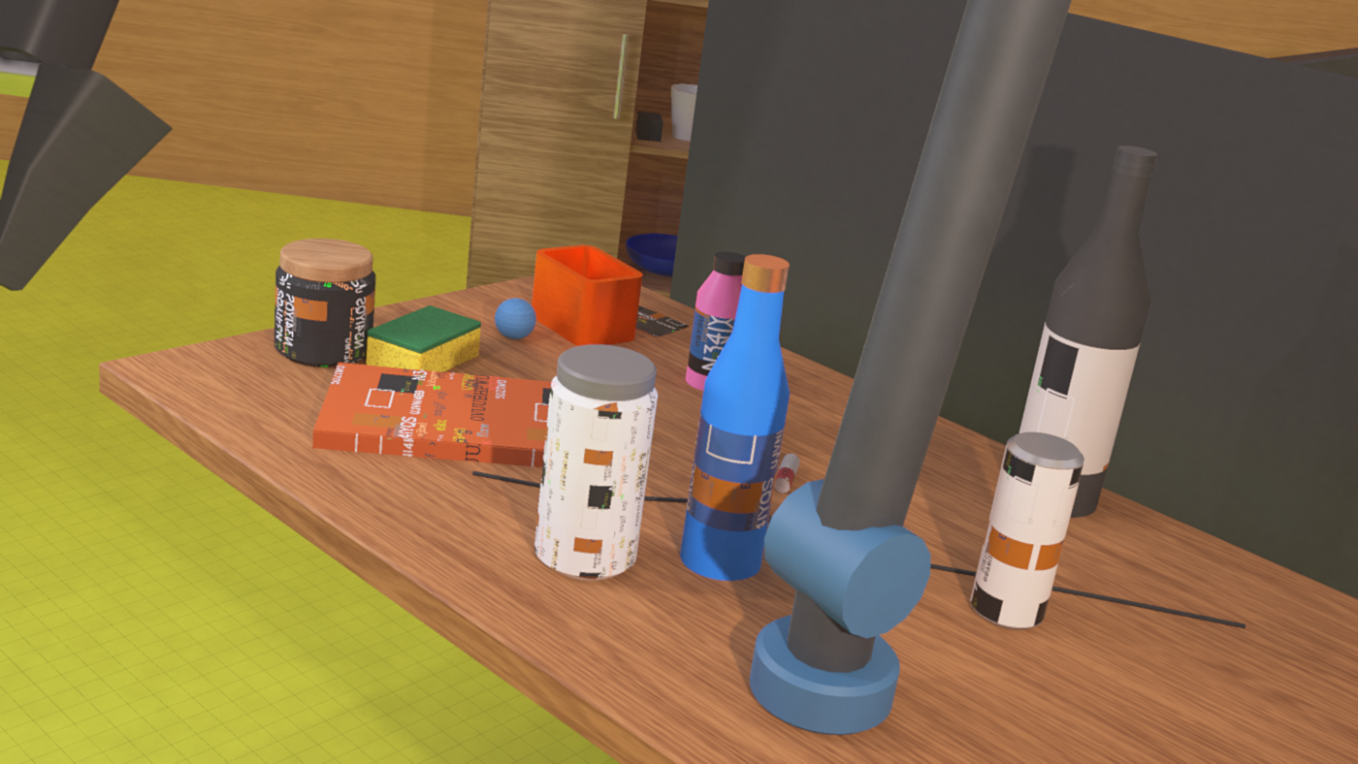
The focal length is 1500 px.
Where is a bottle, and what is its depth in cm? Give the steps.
Position in the image: (714, 315)
Opposite edges: (699, 388), (727, 252)
Size in the image = √((727 − 699)² + (388 − 252)²) = 139 px
Real size ≈ 13.0 cm
Distance from the camera = focal length × real size / size in the image = 1500 × 13.0 / 139 = 140.3 cm
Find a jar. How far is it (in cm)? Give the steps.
Position in the image: (324, 302)
Opposite edges: (322, 367), (327, 239)
Size in the image = √((327 − 322)² + (367 − 239)²) = 128 px
Real size ≈ 11.6 cm
Distance from the camera = focal length × real size / size in the image = 1500 × 11.6 / 128 = 135.9 cm
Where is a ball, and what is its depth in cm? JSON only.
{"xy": [515, 318], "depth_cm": 142.6}
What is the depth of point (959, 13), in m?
1.483
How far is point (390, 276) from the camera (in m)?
3.497
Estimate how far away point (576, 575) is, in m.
1.043
